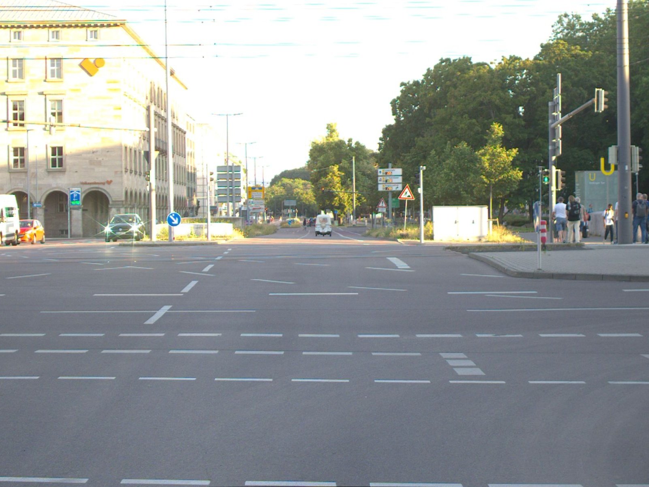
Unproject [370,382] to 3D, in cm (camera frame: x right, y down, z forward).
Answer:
(41, 122, 1230)

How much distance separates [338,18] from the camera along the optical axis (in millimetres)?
39064

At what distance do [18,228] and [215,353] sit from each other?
58972mm

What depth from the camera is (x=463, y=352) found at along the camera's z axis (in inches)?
587

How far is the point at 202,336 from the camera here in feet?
53.4

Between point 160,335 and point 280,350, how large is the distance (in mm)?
1964

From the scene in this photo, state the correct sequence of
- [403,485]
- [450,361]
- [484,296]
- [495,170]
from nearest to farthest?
[403,485] → [450,361] → [484,296] → [495,170]

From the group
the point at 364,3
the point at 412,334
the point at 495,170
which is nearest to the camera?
the point at 412,334

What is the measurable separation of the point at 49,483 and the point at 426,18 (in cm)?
3241

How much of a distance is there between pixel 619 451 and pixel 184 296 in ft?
46.0

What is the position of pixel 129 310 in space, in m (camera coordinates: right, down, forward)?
(-2.78, 0.95, 19.84)

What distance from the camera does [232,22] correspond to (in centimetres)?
3855

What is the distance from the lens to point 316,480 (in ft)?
26.5

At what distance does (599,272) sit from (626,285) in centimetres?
185

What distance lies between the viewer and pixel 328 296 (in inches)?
884

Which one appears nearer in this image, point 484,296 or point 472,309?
point 472,309

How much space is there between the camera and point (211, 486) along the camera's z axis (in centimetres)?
784

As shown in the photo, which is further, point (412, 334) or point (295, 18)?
point (295, 18)

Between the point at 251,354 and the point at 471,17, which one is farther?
the point at 471,17

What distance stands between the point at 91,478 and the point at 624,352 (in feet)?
27.5

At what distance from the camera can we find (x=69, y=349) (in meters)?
15.0

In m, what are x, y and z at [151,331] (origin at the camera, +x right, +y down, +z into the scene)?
(-2.11, 1.06, 16.89)

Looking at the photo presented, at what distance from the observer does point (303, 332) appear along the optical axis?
55.2ft
